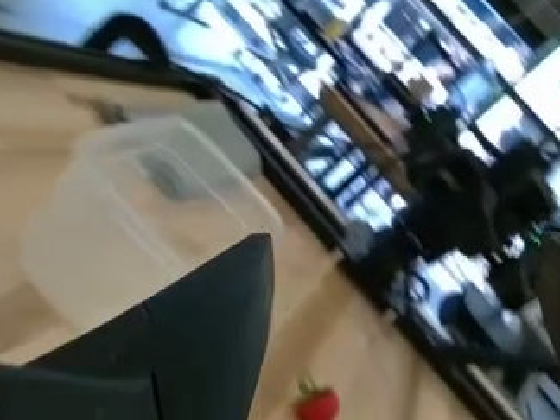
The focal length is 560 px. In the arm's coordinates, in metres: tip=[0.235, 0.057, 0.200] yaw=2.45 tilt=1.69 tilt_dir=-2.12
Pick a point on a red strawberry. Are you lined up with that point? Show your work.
Red strawberry: pixel (318, 405)
Going straight down, the gripper lands: below the picture
Offset right in the picture: about 0.142 m
Offset up in the picture: about 0.289 m
Picture right, in the arm's axes = (cos(yaw), sin(yaw)) = (cos(2.45), sin(2.45)) = (-0.770, 0.638)
Picture up, in the arm's axes = (-sin(yaw), cos(yaw)) = (-0.638, -0.770)
Move = offset right * picture right + offset up * picture up = 0.142 * (-0.770, 0.638) + 0.289 * (-0.638, -0.770) = (-0.294, -0.132) m
New position = tip + move = (0.235, 0.057) + (-0.294, -0.132) = (-0.059, -0.075) m
Length of the move = sqrt((-0.294)^2 + (-0.132)^2) = 0.322 m
Lined up (within 0.02 m)? 0.322 >= 0.02, so no
